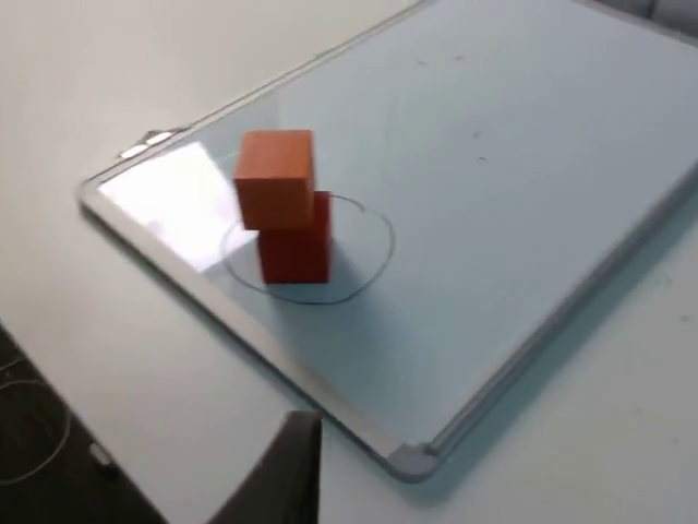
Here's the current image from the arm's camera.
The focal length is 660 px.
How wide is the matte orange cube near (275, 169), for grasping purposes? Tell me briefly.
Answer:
Around 51mm, I'd say.
